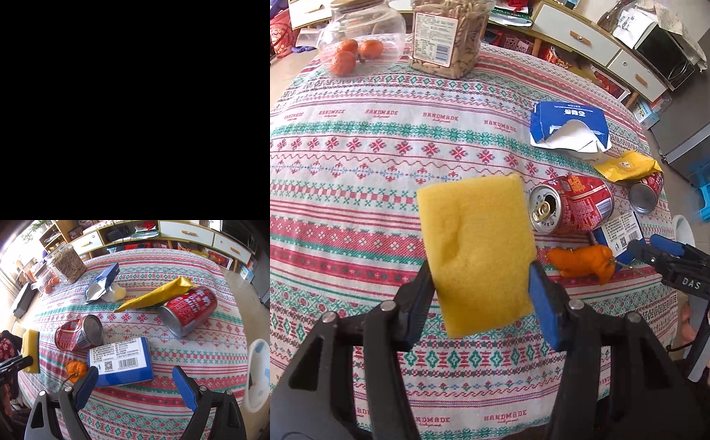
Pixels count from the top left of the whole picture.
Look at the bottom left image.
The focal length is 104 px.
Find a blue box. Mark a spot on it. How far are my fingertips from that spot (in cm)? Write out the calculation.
Where the fingertips would meet: pixel (136, 367), depth ~ 12.9 cm
Blue box: pixel (120, 360), depth ~ 13.1 cm
Forward = object depth - fingertip depth = 13.1 - 12.9 = 0.2 cm
Right of the fingertips ~ -2.0 cm
Down from the fingertips ~ -0.9 cm
Distance = sqrt(forward**2 + right**2 + down**2) = sqrt(0.2**2 + (-2.0)**2 + (-0.9)**2) = 2.2 cm
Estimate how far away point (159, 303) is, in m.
0.147
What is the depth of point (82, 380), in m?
0.080
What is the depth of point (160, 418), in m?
0.114
